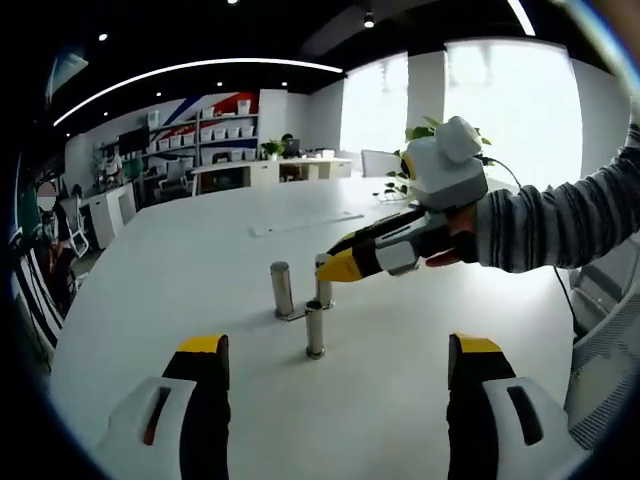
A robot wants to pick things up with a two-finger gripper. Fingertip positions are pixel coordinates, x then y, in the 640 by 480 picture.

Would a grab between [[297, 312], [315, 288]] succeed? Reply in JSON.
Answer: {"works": false, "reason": "misses"}

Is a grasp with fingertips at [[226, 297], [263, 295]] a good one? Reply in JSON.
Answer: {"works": false, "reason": "misses"}

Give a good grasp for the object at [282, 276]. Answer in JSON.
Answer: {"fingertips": [[263, 292], [300, 289]]}

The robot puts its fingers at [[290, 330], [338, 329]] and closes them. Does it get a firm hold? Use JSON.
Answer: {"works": true}

